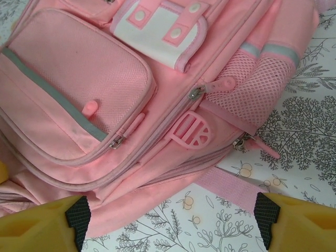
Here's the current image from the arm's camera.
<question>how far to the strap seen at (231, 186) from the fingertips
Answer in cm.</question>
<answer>13.4 cm</answer>
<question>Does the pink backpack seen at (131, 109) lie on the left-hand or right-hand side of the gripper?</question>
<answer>left</answer>
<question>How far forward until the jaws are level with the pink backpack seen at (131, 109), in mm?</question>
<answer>111 mm</answer>
